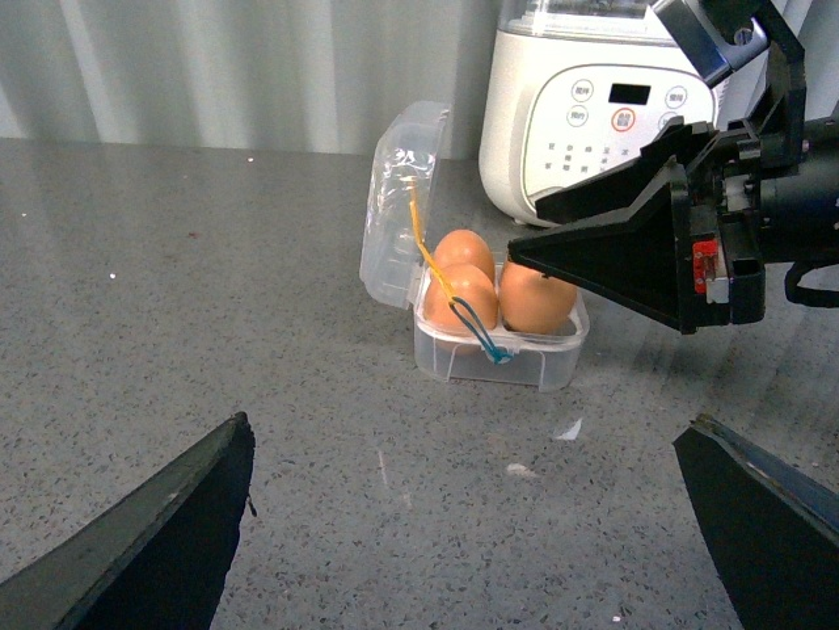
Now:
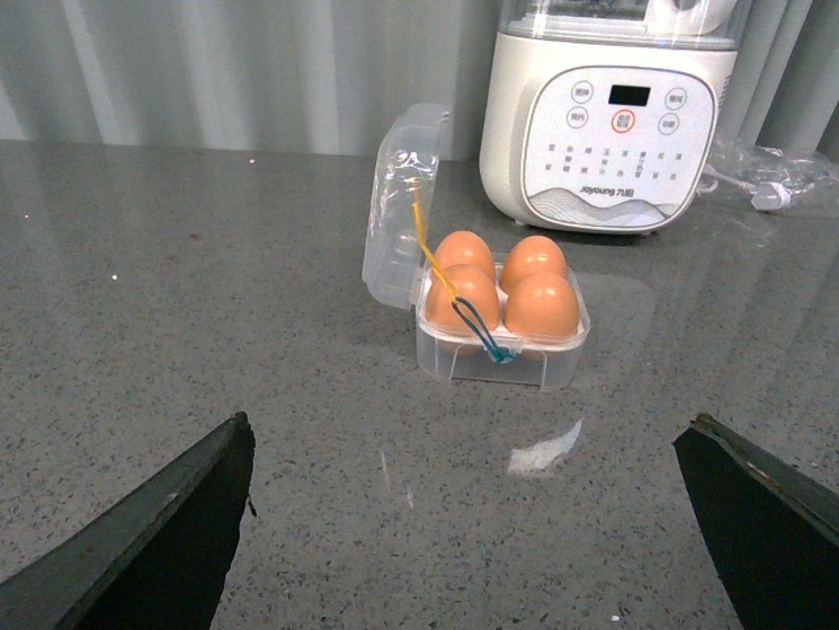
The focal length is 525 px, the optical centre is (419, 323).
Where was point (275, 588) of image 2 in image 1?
[275, 589]
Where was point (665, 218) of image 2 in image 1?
hidden
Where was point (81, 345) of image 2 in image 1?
[79, 345]
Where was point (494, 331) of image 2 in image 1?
[492, 330]
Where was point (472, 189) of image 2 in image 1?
[471, 188]
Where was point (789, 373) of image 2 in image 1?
[790, 372]
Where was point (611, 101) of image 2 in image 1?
[611, 100]
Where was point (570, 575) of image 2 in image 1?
[571, 575]
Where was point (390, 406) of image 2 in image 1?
[389, 405]
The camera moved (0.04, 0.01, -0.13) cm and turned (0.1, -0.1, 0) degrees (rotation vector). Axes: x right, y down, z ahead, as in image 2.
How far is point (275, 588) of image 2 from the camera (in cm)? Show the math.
In image 1: (275, 589)
Lens distortion: small
Corrected for the turn = (275, 589) rotated by (-0.1, 0.1, 0) degrees = (276, 590)
Parallax in y = 590 − 588 = 2 px, too small to triangulate
Depth ≈ 19.8 cm
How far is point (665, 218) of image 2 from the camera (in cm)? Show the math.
In image 1: hidden, so can't triangulate
Depth ≈ 46.1 cm
